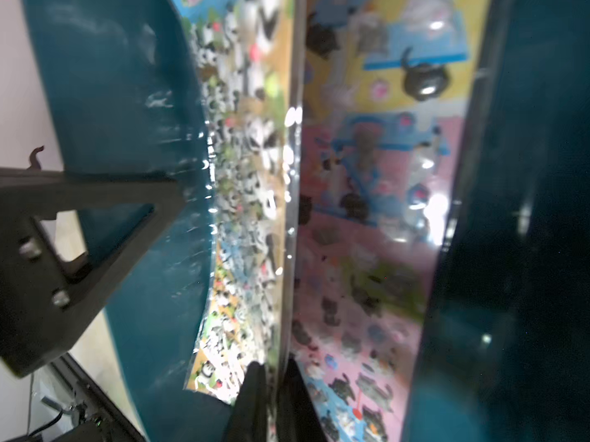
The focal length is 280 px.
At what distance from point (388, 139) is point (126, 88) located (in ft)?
0.375

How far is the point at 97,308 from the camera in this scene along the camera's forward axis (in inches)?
4.33

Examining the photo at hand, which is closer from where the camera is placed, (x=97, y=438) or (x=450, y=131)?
(x=450, y=131)

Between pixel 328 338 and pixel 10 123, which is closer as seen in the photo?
pixel 328 338

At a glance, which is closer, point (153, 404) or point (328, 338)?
point (328, 338)

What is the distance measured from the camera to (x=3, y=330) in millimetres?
84

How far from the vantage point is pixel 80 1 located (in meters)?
0.101

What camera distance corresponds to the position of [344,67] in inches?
3.76

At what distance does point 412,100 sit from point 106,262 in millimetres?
131

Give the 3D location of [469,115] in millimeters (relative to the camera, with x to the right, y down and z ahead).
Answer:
(50, -28, 85)

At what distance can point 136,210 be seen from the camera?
0.412 feet

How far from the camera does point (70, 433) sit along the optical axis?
35.3 cm

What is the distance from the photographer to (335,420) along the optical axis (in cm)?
13.5

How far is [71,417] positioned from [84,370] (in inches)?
2.76

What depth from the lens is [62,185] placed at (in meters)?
0.095

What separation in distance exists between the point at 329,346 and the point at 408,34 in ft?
0.380

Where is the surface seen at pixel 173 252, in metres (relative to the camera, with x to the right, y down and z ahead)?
(-0.070, 0.017, 0.152)
